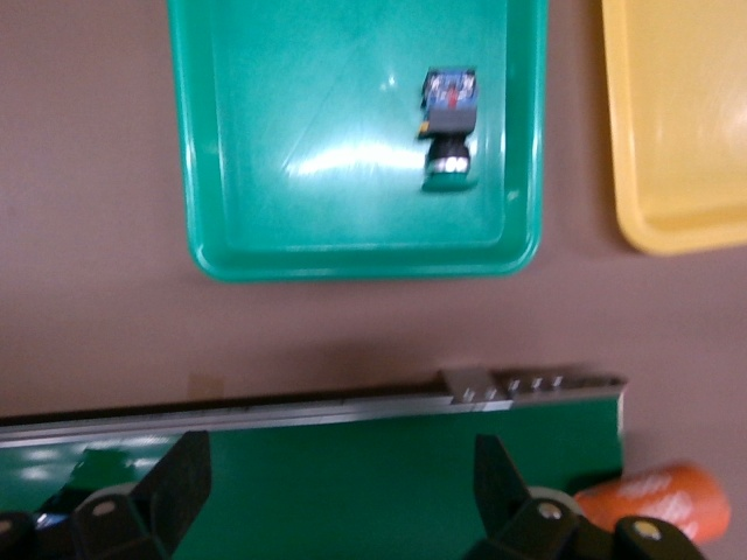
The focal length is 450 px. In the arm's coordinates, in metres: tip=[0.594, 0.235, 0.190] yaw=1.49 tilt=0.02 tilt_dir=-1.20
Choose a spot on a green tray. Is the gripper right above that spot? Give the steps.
Green tray: at (299, 90)
Going straight down, the gripper lands at: (365, 326)
Gap right in the image ≈ -0.047 m
Gap up in the image ≈ 0.178 m
Image right, in the arm's axes = (cos(yaw), sin(yaw)) = (cos(1.49), sin(1.49)) = (0.081, 0.997)
Image up, in the arm's axes = (-sin(yaw), cos(yaw)) = (-0.997, 0.081)
Move = gap right * image right + gap up * image up = -0.047 * (0.081, 0.997) + 0.178 * (-0.997, 0.081) = (-0.181, -0.032) m
New position = tip + move = (0.594, 0.235) + (-0.181, -0.032) = (0.413, 0.203) m
Distance to move = sqrt((-0.181)^2 + (-0.032)^2) = 0.184 m
Lined up (within 0.02 m)? 0.184 >= 0.02, so no
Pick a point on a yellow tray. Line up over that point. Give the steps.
Yellow tray: at (675, 51)
Going straight down, the gripper lands at: (365, 326)
Gap right in the image ≈ 0.225 m
Gap up in the image ≈ 0.201 m
Image right, in the arm's axes = (cos(yaw), sin(yaw)) = (cos(1.49), sin(1.49)) = (0.081, 0.997)
Image up, in the arm's axes = (-sin(yaw), cos(yaw)) = (-0.997, 0.081)
Move = gap right * image right + gap up * image up = 0.225 * (0.081, 0.997) + 0.201 * (-0.997, 0.081) = (-0.182, 0.241) m
New position = tip + move = (0.594, 0.235) + (-0.182, 0.241) = (0.412, 0.476) m
Distance to move = sqrt((-0.182)^2 + 0.241^2) = 0.302 m
Lined up already (within 0.02 m)? 0.302 >= 0.02, so no
